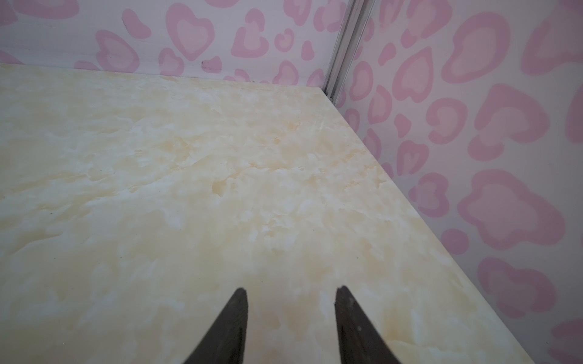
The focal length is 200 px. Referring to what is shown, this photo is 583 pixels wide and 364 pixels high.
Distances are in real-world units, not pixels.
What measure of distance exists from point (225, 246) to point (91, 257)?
3.81 inches

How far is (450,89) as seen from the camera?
0.918ft

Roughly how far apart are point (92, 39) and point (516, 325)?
674mm

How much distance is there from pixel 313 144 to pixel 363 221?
0.435 feet

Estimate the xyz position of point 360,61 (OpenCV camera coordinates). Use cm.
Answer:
(14.6, -23.5, 41.9)

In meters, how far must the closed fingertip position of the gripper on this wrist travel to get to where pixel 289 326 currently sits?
0.079

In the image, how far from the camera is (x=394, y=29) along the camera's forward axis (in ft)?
1.135

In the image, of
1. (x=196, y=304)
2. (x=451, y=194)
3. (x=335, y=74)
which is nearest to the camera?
(x=196, y=304)

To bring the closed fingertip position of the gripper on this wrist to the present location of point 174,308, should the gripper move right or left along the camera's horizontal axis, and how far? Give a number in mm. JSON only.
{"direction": "left", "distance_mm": 82}

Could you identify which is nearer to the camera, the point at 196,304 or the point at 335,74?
the point at 196,304

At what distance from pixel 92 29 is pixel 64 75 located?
0.080 m

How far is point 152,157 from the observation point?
0.750 feet

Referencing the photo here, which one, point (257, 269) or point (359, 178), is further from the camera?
point (359, 178)

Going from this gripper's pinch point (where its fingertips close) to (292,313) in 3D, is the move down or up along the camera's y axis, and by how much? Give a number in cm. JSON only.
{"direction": "down", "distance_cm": 4.6}

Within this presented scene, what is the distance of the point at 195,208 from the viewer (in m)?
0.200

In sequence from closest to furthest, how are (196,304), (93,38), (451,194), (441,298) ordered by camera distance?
(196,304), (441,298), (451,194), (93,38)

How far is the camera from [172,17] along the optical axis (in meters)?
0.324

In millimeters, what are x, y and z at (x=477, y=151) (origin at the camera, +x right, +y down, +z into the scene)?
(238, -38, 258)

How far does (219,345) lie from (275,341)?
10.5 cm

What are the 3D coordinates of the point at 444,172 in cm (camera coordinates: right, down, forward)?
(22.3, -1.5, 29.4)

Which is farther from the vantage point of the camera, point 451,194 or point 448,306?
point 451,194

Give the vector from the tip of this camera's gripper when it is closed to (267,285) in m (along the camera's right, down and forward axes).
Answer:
(-0.017, 0.029, 0.076)

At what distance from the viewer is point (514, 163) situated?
228 mm

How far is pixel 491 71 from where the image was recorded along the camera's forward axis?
0.240 m

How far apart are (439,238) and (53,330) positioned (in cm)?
41.2

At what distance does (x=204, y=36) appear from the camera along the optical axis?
1.165 ft

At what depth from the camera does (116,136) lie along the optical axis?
235mm
